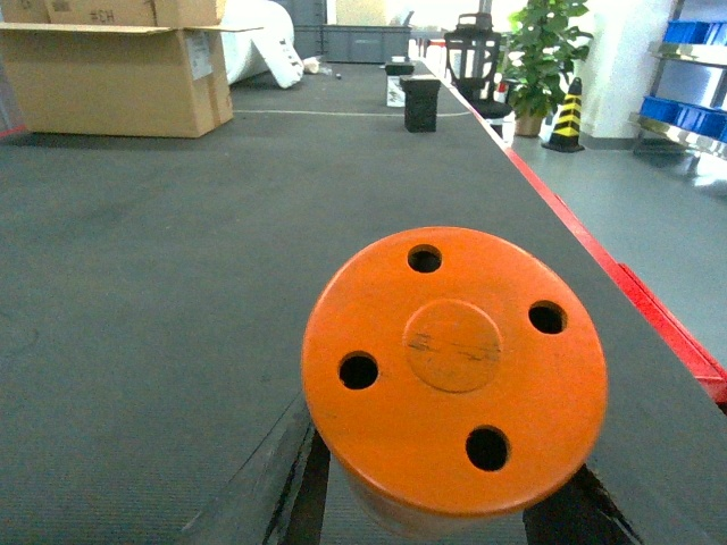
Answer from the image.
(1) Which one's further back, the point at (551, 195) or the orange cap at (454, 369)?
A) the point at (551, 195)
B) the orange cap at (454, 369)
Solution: A
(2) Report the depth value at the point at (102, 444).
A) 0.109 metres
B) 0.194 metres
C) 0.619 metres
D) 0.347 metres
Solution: D
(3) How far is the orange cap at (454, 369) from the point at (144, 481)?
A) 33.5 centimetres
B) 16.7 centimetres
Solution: A
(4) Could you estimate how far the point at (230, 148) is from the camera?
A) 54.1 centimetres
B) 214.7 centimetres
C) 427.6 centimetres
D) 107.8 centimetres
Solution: D
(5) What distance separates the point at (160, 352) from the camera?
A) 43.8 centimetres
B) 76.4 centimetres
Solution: A
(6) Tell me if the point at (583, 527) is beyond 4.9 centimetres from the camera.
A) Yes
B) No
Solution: A
